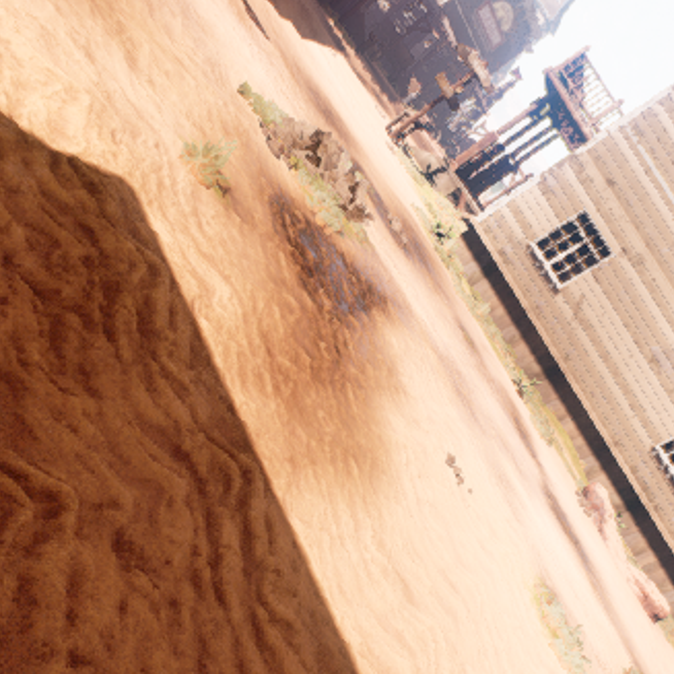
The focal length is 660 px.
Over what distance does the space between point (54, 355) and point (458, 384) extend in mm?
7866

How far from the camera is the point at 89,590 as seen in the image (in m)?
2.30

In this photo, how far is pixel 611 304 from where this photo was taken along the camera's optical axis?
1695cm

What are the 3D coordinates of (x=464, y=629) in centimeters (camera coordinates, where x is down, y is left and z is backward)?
(232, -101, -500)

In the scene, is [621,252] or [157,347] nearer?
[157,347]

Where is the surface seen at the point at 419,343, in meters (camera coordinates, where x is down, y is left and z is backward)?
(0.13, -1.10, -8.97)

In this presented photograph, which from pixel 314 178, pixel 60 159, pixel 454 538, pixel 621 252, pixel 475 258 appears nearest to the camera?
pixel 60 159

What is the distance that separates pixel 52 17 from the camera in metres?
4.91

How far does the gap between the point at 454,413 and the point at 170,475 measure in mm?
5872

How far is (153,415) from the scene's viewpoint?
10.6ft

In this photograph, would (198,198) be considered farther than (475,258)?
No

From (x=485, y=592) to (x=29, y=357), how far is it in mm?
4622

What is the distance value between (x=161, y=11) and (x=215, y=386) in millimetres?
5418

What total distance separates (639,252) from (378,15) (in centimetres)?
3074

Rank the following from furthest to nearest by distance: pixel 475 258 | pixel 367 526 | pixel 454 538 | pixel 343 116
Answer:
pixel 475 258 → pixel 343 116 → pixel 454 538 → pixel 367 526

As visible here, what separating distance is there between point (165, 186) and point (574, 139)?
70.3 ft

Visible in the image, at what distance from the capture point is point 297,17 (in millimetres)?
17723

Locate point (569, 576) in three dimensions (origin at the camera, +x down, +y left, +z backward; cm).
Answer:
(354, -342, -947)

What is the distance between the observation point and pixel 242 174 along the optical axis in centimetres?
664

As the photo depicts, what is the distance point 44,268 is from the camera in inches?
126

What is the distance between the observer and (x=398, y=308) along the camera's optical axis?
29.9 feet

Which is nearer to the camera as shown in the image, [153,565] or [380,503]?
[153,565]

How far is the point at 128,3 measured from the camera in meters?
6.69
